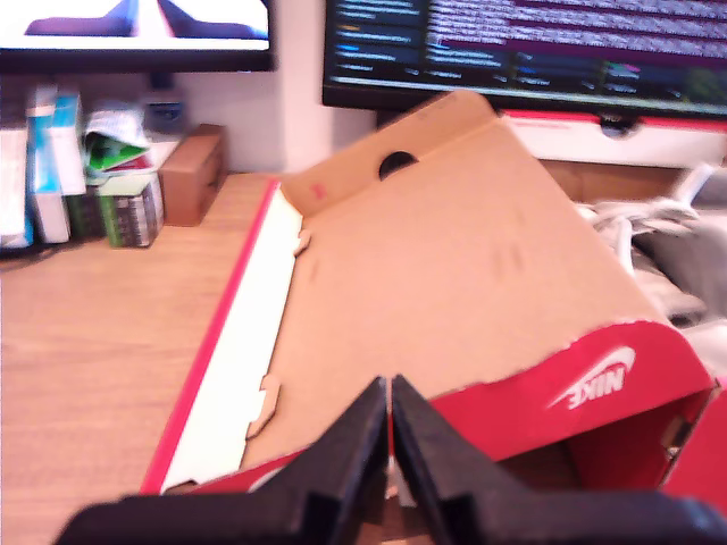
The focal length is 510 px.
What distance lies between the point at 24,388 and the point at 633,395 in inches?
12.27

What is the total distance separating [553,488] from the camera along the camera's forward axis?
0.262 m

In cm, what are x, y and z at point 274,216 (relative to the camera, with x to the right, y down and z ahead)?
(-8.5, -5.6, 42.6)

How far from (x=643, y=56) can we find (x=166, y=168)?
17.04 inches

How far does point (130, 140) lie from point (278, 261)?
0.176 m

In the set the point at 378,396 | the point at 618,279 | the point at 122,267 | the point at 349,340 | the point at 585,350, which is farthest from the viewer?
the point at 122,267

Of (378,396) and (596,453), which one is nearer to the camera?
(378,396)

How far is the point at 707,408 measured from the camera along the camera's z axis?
0.555 feet

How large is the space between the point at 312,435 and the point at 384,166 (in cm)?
29.7

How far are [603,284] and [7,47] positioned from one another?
18.55 inches

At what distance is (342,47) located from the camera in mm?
459

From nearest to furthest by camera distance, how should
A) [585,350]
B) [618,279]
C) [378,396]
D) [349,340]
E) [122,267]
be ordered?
[378,396]
[585,350]
[618,279]
[349,340]
[122,267]

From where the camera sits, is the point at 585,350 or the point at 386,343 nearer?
the point at 585,350

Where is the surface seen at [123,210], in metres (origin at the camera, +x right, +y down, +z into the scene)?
(-0.204, -0.059, 0.416)

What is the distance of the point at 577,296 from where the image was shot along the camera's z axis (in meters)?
0.217

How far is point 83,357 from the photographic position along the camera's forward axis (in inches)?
12.60

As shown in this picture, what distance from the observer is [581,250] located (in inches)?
9.44

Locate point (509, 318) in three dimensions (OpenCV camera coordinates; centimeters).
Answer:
(5.8, 1.6, 22.5)

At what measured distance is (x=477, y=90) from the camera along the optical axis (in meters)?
0.469

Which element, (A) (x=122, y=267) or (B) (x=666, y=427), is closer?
(B) (x=666, y=427)

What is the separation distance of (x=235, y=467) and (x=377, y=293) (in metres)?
0.118

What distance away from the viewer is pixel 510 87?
1.541ft

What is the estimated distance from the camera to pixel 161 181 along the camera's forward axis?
0.457 metres
